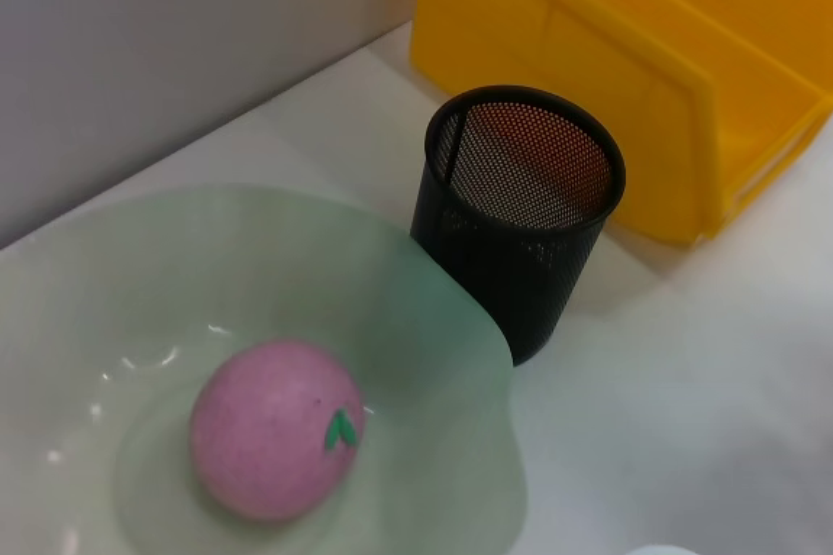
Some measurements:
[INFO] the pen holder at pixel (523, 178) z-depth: 420 millimeters
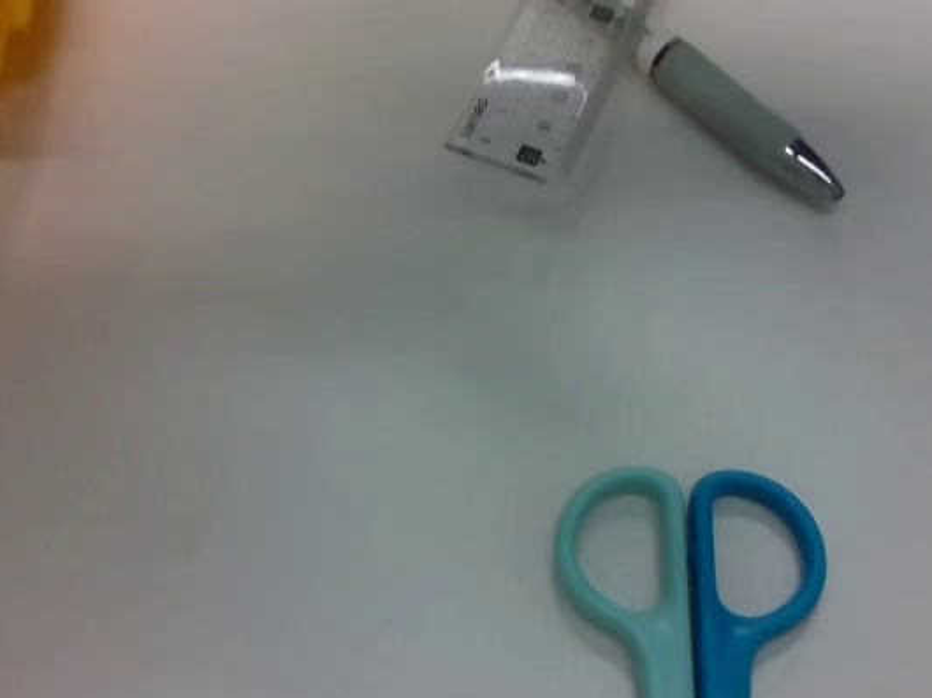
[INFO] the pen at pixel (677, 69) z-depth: 261 millimeters
